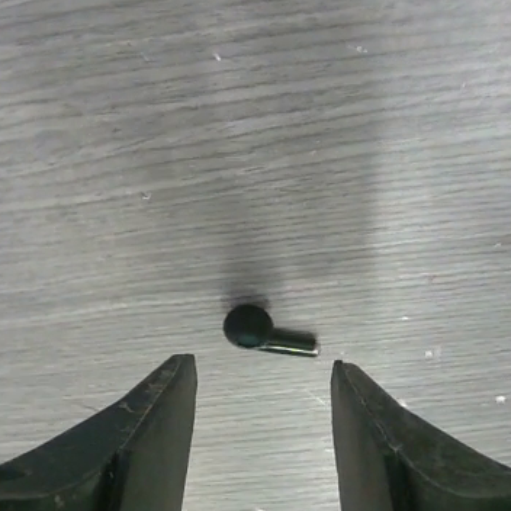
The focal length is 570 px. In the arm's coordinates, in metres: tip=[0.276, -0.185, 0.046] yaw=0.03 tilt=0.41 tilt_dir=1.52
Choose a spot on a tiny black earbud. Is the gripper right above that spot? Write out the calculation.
Tiny black earbud: pixel (247, 324)
Going straight down, the gripper lands at: (258, 320)
Offset right in the image ≈ -0.003 m
Offset up in the image ≈ -0.001 m
Image right, in the arm's axes = (cos(yaw), sin(yaw)) = (cos(0.03), sin(0.03)) = (1.000, 0.030)
Image up, in the arm's axes = (-sin(yaw), cos(yaw)) = (-0.030, 1.000)
Move = offset right × image right + offset up × image up = -0.003 × (1.000, 0.030) + (-0.001) × (-0.030, 1.000) = (-0.003, -0.001) m
Goal = tip + move = (0.276, -0.185) + (-0.003, -0.001) = (0.273, -0.186) m
Length of the move = √((-0.003)² + (-0.001)²) = 0.003 m
Lined up (within 0.02 m)? 0.003 < 0.02, so yes
